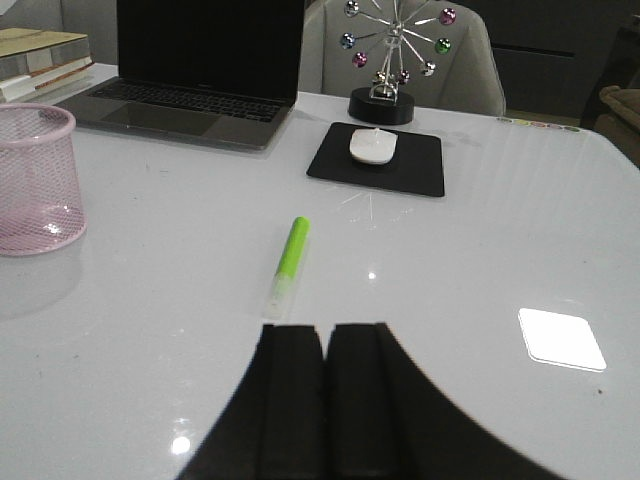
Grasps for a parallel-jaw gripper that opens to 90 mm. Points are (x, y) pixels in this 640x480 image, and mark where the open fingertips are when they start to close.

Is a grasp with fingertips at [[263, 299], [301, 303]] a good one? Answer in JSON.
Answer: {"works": false, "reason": "misses"}

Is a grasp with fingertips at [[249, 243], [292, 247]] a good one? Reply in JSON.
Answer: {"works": false, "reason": "finger_hits_object"}

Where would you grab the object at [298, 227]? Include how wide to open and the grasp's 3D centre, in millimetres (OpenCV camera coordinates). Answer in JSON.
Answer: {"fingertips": [[272, 251], [314, 258]], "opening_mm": 37, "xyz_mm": [-21, 23, 431]}

